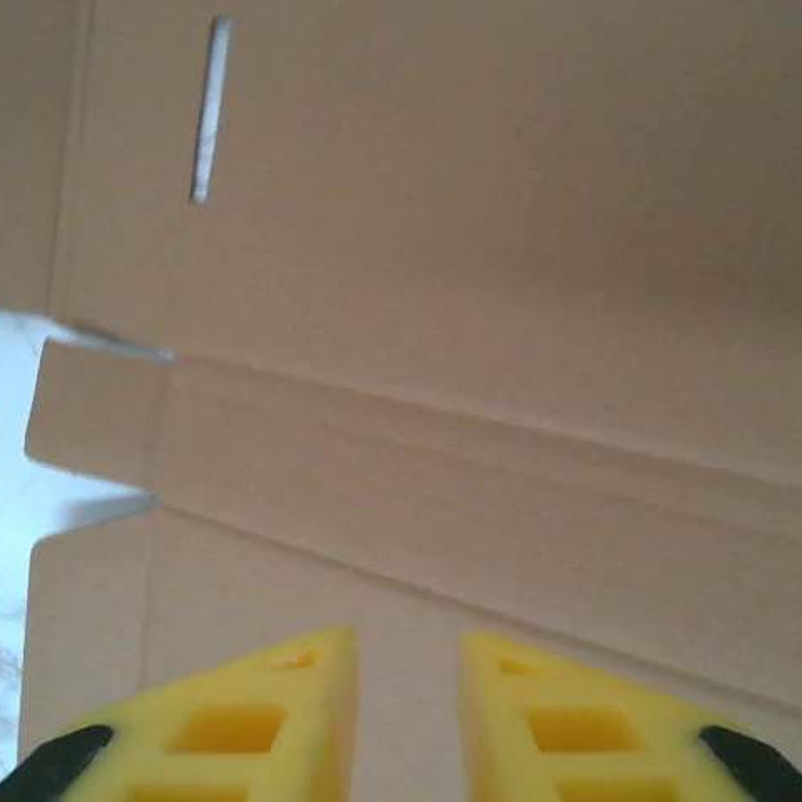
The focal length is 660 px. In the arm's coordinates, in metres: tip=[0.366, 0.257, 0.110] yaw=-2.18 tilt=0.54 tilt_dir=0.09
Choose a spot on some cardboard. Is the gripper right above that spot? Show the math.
Cardboard: pixel (540, 304)
Going straight down, the gripper lands at: (535, 529)
Error right in the image ≈ 0.002 m
Error up in the image ≈ 0.062 m
Image right, in the arm's axes = (cos(yaw), sin(yaw)) = (cos(-2.18), sin(-2.18)) = (-0.572, -0.820)
Image up, in the arm's axes = (-sin(yaw), cos(yaw)) = (0.820, -0.572)
Move = error right * image right + error up * image up = 0.002 * (-0.572, -0.820) + 0.062 * (0.820, -0.572) = (0.050, -0.037) m
New position = tip + move = (0.366, 0.257) + (0.050, -0.037) = (0.416, 0.220) m
Length of the move = sqrt(0.050^2 + (-0.037)^2) = 0.062 m
Lined up (within 0.02 m)? 0.062 >= 0.02, so no
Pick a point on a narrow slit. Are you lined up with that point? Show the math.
Narrow slit: pixel (221, 29)
Going straight down, the gripper lands at: (535, 529)
Error right in the image ≈ -0.098 m
Error up in the image ≈ 0.155 m
Image right, in the arm's axes = (cos(yaw), sin(yaw)) = (cos(-2.18), sin(-2.18)) = (-0.572, -0.820)
Image up, in the arm's axes = (-sin(yaw), cos(yaw)) = (0.820, -0.572)
Move = error right * image right + error up * image up = -0.098 * (-0.572, -0.820) + 0.155 * (0.820, -0.572) = (0.183, -0.008) m
New position = tip + move = (0.366, 0.257) + (0.183, -0.008) = (0.549, 0.249) m
Length of the move = sqrt(0.183^2 + (-0.008)^2) = 0.183 m
Lined up (within 0.02 m)? 0.183 >= 0.02, so no
